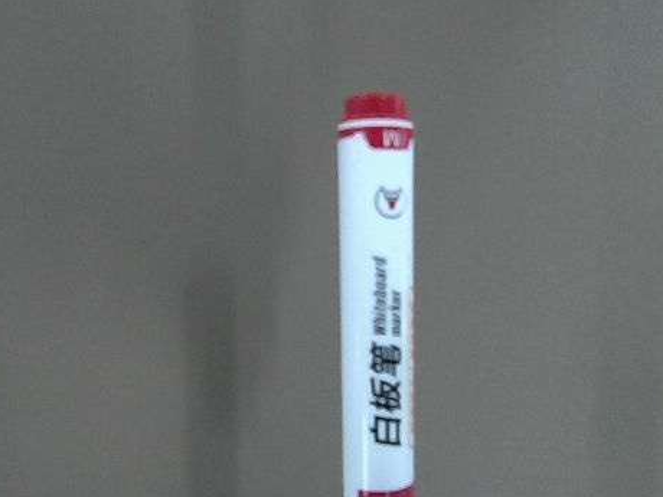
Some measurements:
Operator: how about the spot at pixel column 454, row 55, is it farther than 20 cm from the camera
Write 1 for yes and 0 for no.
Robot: 1
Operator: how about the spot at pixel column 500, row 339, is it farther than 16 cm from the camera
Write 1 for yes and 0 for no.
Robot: 1
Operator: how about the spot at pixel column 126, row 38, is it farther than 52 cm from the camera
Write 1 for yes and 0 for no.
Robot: 0
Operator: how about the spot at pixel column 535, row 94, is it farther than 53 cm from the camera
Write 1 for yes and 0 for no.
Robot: 0
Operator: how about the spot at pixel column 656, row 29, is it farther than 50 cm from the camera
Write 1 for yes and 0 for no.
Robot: 0
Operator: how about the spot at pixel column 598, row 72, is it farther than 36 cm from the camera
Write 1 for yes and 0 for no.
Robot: 0
